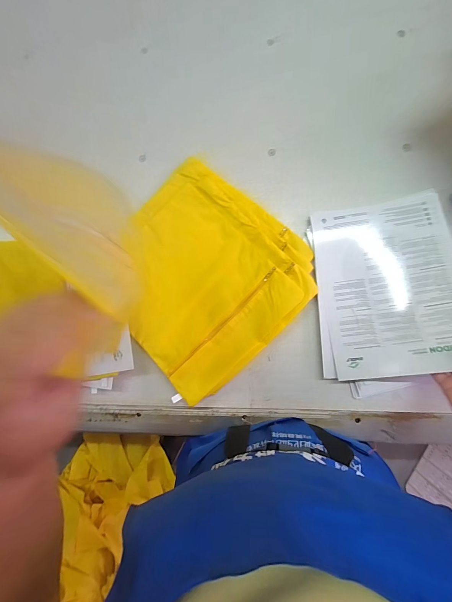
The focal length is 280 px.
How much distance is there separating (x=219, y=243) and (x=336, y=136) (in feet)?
0.993

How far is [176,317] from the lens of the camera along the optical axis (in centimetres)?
48.1

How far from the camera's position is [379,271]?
1.499 ft

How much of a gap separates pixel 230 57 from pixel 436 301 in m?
0.595

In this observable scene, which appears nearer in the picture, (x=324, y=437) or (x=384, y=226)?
(x=324, y=437)

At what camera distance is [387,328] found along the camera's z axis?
0.441 m

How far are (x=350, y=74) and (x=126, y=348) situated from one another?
0.663m

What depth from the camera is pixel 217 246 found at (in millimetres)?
497

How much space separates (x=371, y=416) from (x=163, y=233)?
1.568 feet

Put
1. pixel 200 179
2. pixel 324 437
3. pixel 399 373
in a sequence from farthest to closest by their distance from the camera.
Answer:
1. pixel 200 179
2. pixel 399 373
3. pixel 324 437

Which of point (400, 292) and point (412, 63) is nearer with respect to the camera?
point (400, 292)

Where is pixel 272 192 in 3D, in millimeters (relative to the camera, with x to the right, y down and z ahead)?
(86, -200, 505)

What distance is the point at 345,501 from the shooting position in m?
0.184

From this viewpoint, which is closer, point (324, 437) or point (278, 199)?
point (324, 437)

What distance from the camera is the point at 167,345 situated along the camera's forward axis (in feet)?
1.547

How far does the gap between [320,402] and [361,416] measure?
72mm

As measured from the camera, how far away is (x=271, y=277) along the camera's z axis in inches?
18.54

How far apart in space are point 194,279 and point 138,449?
694 millimetres

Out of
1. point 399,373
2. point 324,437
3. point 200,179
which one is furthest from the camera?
point 200,179

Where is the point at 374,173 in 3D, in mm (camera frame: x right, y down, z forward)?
(267, -230, 495)

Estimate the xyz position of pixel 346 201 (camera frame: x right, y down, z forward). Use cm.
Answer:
(21.5, -17.8, 49.0)

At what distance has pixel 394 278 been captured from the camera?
0.447m

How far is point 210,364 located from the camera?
458mm
